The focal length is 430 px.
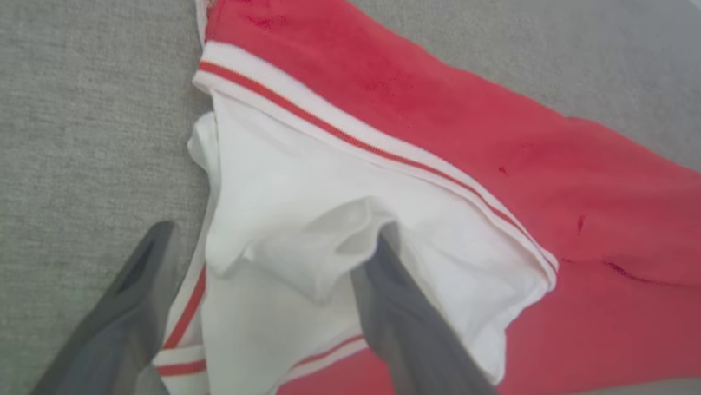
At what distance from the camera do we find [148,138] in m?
0.147

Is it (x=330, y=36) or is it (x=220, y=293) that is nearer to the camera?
(x=220, y=293)

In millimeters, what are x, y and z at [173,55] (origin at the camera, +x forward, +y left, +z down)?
(161, 70, -57)

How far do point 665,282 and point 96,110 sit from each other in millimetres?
328

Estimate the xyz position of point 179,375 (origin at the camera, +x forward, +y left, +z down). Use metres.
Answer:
(0.131, 0.055, 0.058)

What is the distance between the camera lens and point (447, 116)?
0.700ft

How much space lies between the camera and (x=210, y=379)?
0.127 metres

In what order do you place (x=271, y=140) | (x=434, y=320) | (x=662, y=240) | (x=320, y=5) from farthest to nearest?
(x=662, y=240) → (x=320, y=5) → (x=271, y=140) → (x=434, y=320)

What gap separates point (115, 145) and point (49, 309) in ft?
0.191

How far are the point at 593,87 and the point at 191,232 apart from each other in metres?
0.292

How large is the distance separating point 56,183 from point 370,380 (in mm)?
133

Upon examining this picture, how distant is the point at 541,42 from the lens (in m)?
0.302

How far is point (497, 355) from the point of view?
16.6 centimetres

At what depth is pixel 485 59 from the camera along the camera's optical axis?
0.859 feet

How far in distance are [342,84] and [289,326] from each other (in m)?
0.102

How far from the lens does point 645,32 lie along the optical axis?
0.408m

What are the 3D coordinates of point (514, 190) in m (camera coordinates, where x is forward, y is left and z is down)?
(0.225, -0.079, -0.004)

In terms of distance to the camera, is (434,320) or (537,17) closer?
(434,320)

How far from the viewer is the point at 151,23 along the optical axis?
16.0 cm

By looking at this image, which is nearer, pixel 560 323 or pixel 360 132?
pixel 360 132

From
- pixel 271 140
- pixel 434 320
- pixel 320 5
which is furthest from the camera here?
pixel 320 5

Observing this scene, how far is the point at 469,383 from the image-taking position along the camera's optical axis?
66mm

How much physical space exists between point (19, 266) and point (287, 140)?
9.8 cm
